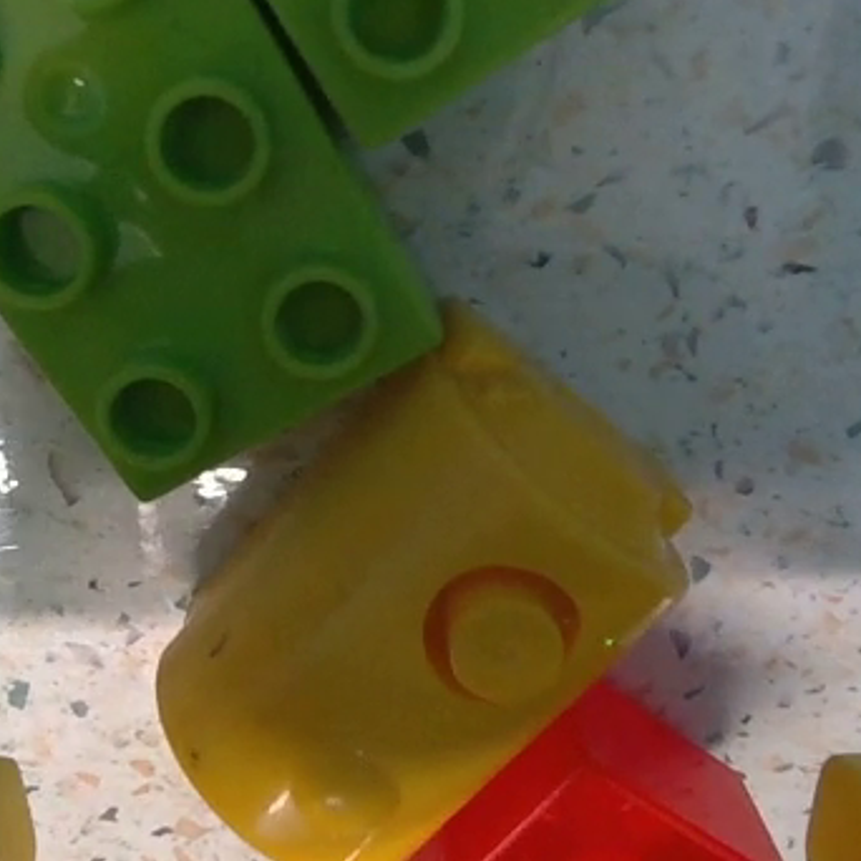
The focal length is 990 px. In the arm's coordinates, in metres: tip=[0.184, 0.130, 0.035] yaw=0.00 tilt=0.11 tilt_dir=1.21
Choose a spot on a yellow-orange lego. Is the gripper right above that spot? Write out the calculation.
Yellow-orange lego: at (459, 567)
Where the gripper would land: (418, 804)
Offset right in the picture ≈ 0.003 m
Offset up in the picture ≈ 0.026 m
Picture right, in the arm's axes = (cos(yaw), sin(yaw)) = (cos(0.00), sin(0.00)) = (1.000, 0.000)
Picture up, in the arm's axes = (-sin(yaw), cos(yaw)) = (0.000, 1.000)
Move = offset right * picture right + offset up * picture up = 0.003 * (1.000, 0.000) + 0.026 * (0.000, 1.000) = (0.003, 0.026) m
New position = tip + move = (0.184, 0.130) + (0.003, 0.026) = (0.187, 0.156) m
Length of the move = sqrt(0.003^2 + 0.026^2) = 0.026 m
Lined up (within 0.02 m)? 0.026 >= 0.02, so no
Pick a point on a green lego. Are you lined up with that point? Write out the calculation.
Green lego: at (23, 6)
Where the gripper would land: (418, 804)
Offset right in the picture ≈ -0.028 m
Offset up in the picture ≈ 0.070 m
Picture right, in the arm's axes = (cos(yaw), sin(yaw)) = (cos(0.00), sin(0.00)) = (1.000, 0.000)
Picture up, in the arm's axes = (-sin(yaw), cos(yaw)) = (0.000, 1.000)
Move = offset right * picture right + offset up * picture up = -0.028 * (1.000, 0.000) + 0.070 * (0.000, 1.000) = (-0.028, 0.070) m
New position = tip + move = (0.184, 0.130) + (-0.028, 0.070) = (0.156, 0.200) m
Length of the move = sqrt((-0.028)^2 + 0.070^2) = 0.075 m
Lined up (within 0.02 m)? 0.075 >= 0.02, so no
